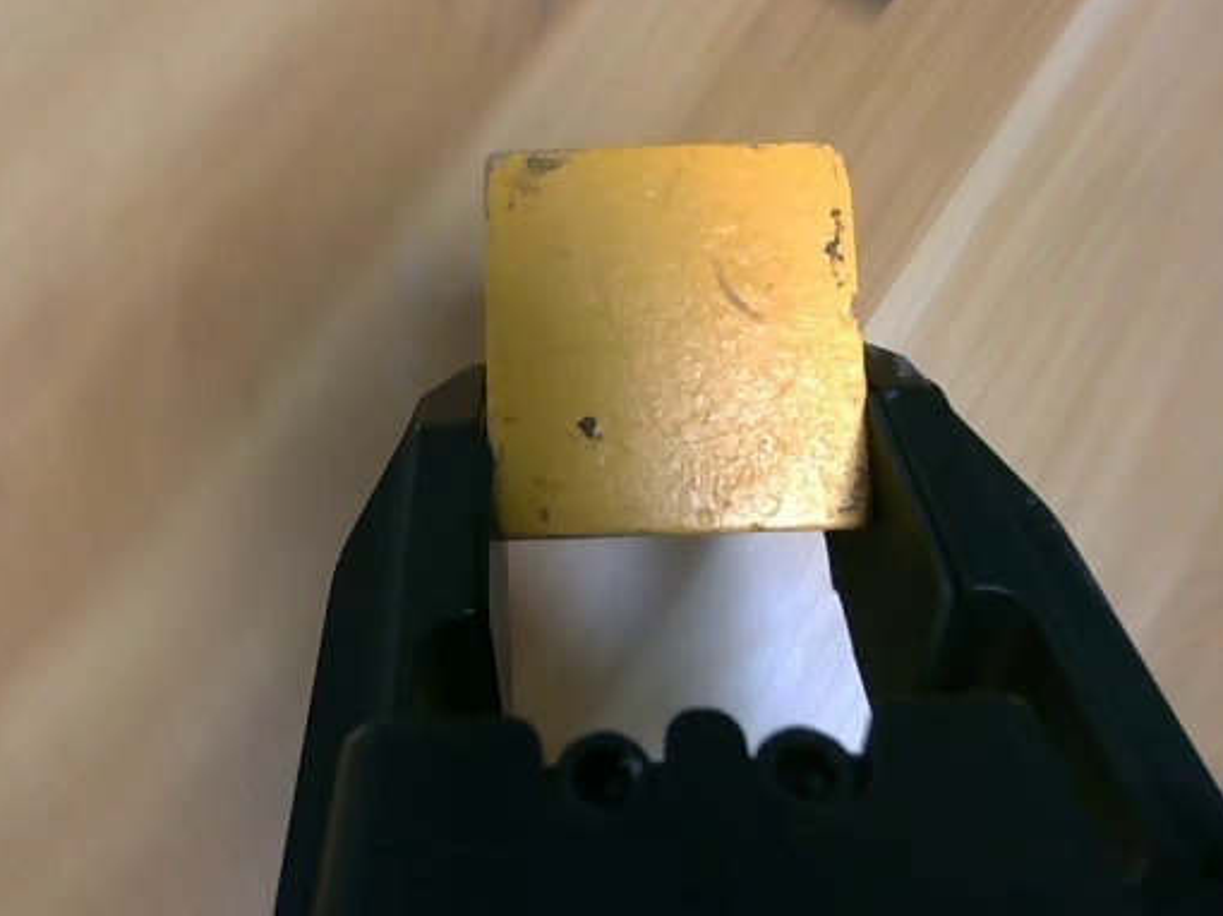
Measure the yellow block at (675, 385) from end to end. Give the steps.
Real span: about 4.2 cm
Endpoints: (670, 146), (679, 532)
Span in the image = sqrt((679 - 670)^2 + (532 - 146)^2) = 386 px
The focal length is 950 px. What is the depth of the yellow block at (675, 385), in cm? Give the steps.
Distance from the camera = focal length * real span / span in the image = 950 * 4.2 / 386 = 10.3 cm
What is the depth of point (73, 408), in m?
0.159
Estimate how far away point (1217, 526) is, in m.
0.163
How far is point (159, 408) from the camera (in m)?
0.160
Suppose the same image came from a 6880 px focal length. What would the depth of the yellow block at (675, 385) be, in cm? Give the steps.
Distance from the camera = focal length * real span / span in the image = 6880 * 4.2 / 386 = 74.9 cm
